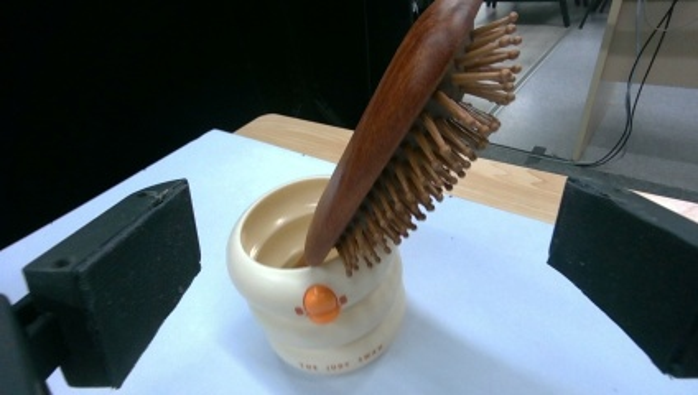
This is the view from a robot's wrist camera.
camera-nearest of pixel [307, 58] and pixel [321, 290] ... Pixel [321, 290]
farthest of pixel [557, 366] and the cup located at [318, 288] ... Pixel [557, 366]
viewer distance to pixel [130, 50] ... 1.001 m
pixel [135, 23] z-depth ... 0.984 m
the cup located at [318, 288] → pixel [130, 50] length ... 1.118 m
